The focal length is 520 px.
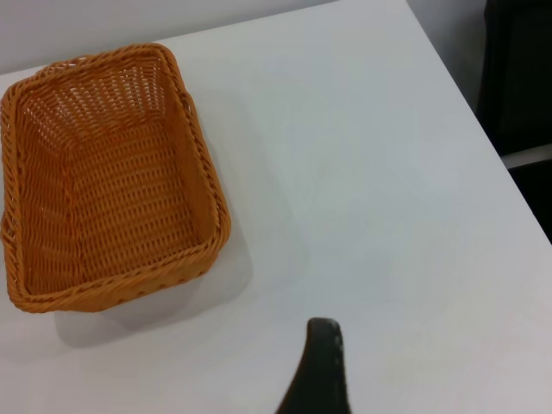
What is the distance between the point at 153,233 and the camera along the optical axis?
568 mm

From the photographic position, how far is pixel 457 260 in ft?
1.713

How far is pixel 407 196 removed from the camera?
56.8 centimetres

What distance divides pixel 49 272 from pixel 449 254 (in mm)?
392

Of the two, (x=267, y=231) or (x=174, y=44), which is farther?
(x=174, y=44)

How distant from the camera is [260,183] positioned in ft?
1.955

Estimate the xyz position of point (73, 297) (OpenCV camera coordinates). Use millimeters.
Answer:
(-161, 70, 431)

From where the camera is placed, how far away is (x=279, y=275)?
53.0 centimetres

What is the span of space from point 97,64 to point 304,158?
0.271m

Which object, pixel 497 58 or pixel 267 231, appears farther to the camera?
pixel 497 58

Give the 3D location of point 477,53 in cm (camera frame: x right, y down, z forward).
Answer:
(36.1, -27.9, 92.8)

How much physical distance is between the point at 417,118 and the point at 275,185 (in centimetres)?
19.1

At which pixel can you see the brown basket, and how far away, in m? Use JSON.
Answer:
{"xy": [108, 172], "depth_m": 0.622}

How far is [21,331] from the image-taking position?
1.715 ft

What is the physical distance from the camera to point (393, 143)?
0.610 m

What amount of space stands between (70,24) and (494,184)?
591 mm

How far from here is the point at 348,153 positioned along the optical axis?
1.996ft
